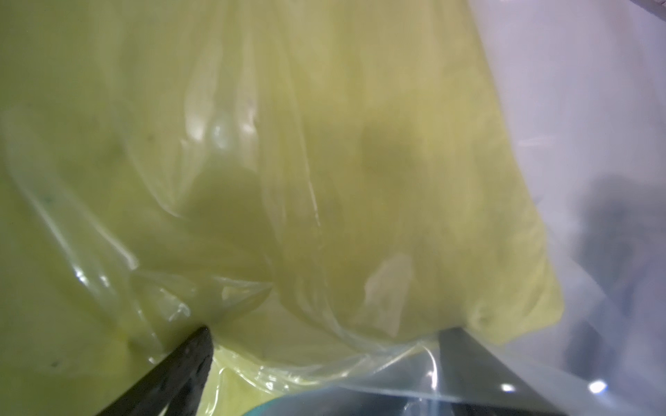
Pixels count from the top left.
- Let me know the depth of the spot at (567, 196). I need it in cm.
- Maybe 21.5 cm.
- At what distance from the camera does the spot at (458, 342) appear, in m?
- The depth is 0.085 m.
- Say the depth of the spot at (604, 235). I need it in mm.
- It's about 232 mm away.
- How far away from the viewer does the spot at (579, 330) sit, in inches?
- Close to 9.0 in.
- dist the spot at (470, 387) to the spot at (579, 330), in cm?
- Close to 25.3 cm.
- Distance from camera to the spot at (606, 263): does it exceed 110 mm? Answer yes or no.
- yes
